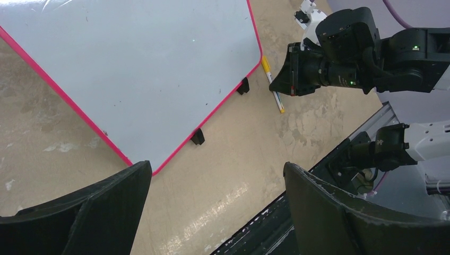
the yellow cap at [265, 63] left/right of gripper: right
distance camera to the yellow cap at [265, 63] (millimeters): 532
